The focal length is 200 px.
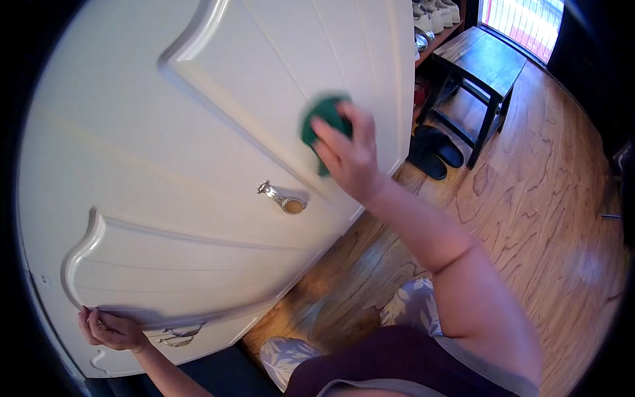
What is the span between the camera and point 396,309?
0.379m

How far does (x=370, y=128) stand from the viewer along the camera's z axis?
0.772 feet

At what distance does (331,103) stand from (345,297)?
731mm

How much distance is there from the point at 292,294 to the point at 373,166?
0.748 metres

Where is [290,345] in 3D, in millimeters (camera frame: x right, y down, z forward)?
(-106, 426, 477)

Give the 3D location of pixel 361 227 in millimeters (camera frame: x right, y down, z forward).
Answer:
(138, 113, 805)

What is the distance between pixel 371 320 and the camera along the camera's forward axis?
67.6 cm

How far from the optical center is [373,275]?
2.439 feet

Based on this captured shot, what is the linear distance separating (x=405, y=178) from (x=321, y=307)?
62.8 cm

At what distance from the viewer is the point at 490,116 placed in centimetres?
46.5

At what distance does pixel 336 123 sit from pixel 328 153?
1.58 inches

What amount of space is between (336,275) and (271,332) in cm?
41.8

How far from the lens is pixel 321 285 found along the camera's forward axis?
79.0cm

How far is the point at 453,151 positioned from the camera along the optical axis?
73.1cm

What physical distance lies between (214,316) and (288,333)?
1.655 ft

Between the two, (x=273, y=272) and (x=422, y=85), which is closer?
(x=273, y=272)

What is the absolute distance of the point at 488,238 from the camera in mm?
622

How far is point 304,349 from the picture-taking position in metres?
0.470

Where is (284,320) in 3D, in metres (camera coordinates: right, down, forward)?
(-0.187, 0.537, 0.775)
